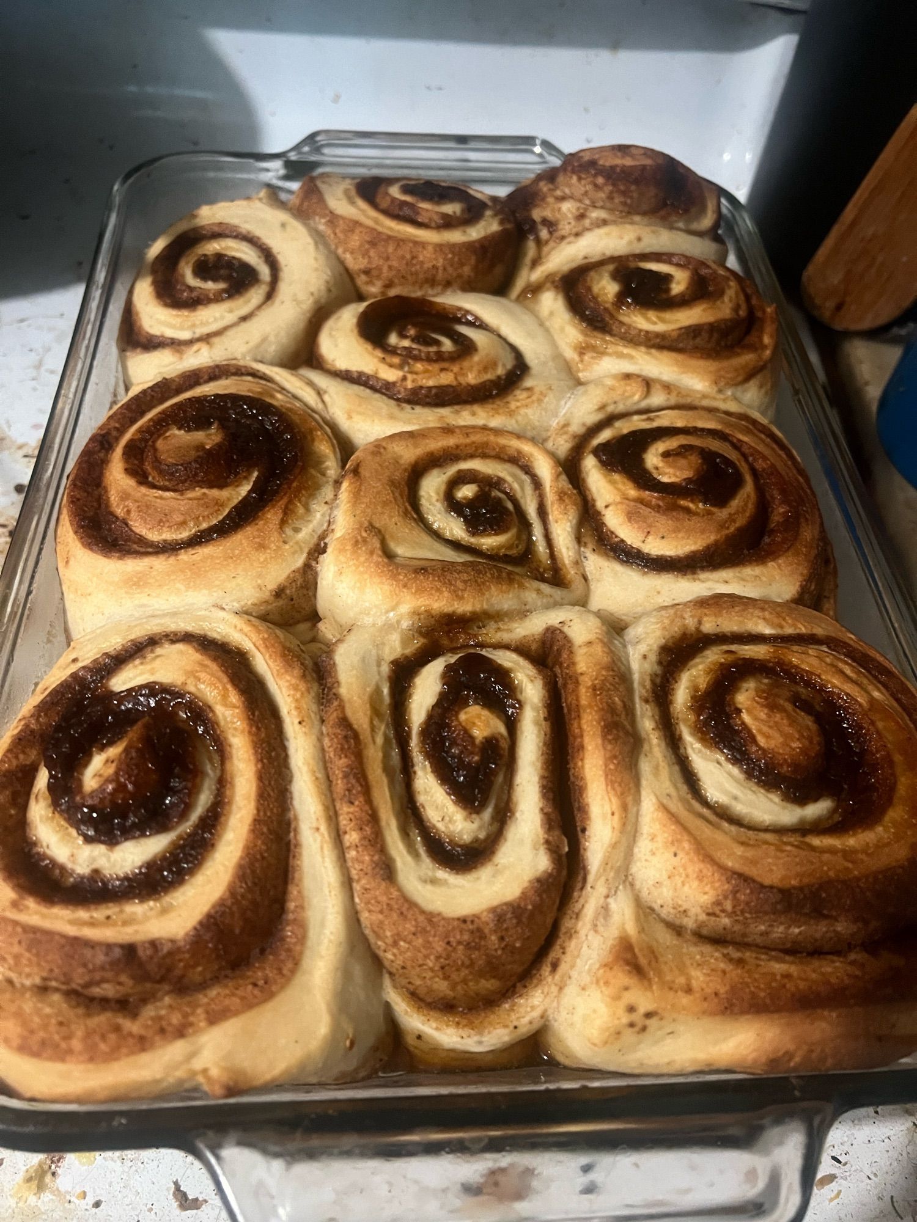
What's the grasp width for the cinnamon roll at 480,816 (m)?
It's about 0.063m across.
